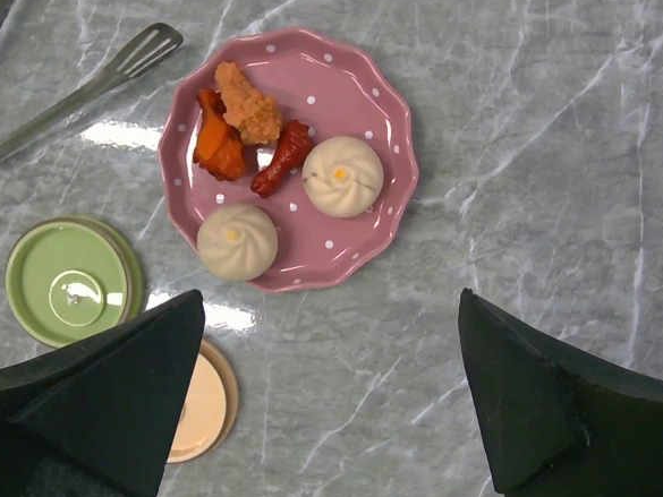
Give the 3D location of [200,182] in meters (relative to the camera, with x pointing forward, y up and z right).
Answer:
(0.355, 0.052, -0.104)

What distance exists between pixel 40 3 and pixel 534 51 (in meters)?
0.397

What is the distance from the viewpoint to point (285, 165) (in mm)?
330

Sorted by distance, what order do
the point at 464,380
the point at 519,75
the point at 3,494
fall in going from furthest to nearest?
the point at 464,380
the point at 519,75
the point at 3,494

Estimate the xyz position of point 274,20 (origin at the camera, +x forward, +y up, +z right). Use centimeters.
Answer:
(34.9, 17.9, -4.5)

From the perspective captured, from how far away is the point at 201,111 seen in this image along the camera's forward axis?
0.348 m

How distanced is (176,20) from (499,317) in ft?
1.169

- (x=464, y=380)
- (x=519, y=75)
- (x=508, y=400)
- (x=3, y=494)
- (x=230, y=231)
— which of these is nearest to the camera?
(x=3, y=494)

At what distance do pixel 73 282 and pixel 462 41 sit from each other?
367mm

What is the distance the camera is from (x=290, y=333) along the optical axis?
369mm

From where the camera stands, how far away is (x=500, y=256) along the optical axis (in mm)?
348

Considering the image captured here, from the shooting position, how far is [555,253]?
0.344 m

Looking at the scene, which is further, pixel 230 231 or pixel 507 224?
pixel 507 224

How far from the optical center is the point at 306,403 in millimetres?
373

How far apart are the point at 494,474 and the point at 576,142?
30.2 cm

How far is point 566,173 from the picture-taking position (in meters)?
0.338

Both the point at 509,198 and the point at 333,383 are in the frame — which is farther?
the point at 333,383

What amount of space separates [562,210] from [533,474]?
0.298m

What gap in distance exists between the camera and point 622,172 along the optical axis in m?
0.334

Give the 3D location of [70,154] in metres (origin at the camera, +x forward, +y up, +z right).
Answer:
(0.374, 0.078, -0.217)

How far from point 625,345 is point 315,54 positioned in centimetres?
33.3

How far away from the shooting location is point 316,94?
341 millimetres

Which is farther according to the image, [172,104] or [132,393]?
[172,104]
